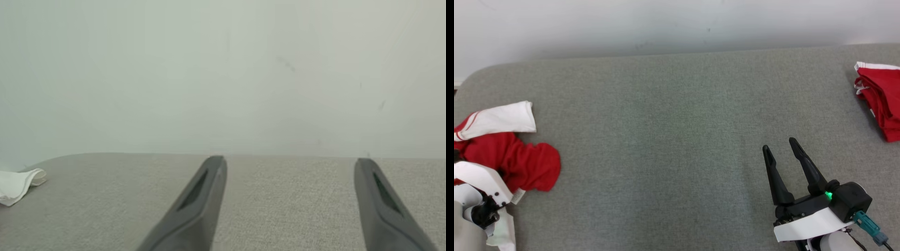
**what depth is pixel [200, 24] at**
60.5 centimetres or so.

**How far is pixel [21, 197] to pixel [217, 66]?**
Just about 35.0 centimetres.

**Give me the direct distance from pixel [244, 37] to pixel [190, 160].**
Around 24.3 centimetres.

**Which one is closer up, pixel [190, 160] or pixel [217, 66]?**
Pixel [190, 160], I think.

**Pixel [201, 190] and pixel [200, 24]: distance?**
It comes to 54.9 centimetres.

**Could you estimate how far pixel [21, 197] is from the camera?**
Estimated at 45.9 centimetres.

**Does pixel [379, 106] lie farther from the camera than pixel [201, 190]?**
yes

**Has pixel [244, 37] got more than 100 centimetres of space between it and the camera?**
no

